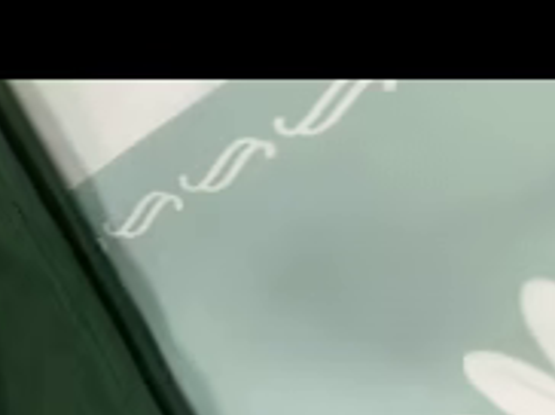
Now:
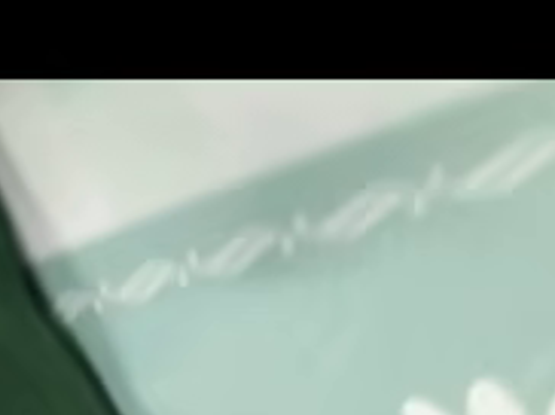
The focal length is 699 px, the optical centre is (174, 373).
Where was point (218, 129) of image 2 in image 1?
out of view
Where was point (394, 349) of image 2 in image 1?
[513, 218]
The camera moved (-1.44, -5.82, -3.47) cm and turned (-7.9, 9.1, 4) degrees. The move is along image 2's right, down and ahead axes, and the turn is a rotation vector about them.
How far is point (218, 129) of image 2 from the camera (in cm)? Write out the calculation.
Same point in image 1: out of view, so can't triangulate
Depth by eye ≈ 19.8 cm
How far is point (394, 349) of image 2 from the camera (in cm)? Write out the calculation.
Same point in image 1: (513, 218)
Lens distortion: small
Corrected for the turn = (513, 218) rotated by (7.9, -9.1, -4) degrees = (381, 106)
Disparity in y = 106 − 349 = -243 px
Pixels from centre = 106 − 373 = -267 px
Depth = (focal length × move down − pixels from centre × move ahead) ÷ disparity = (699 × (-5.82) − (-267) × (-3.47)) ÷ (-243) = (-4068.18 − 926.49) ÷ (-243) = -4994.67 ÷ (-243) = 20.6 cm
